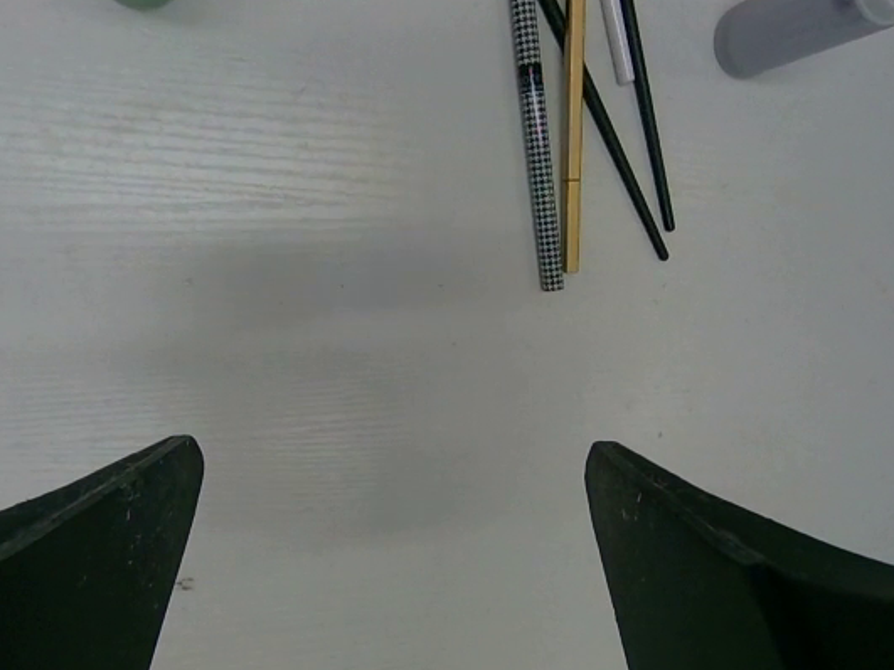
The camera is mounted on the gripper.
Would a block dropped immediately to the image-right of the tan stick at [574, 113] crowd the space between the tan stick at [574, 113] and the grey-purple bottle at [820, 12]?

yes

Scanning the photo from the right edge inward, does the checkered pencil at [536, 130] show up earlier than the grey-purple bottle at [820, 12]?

no

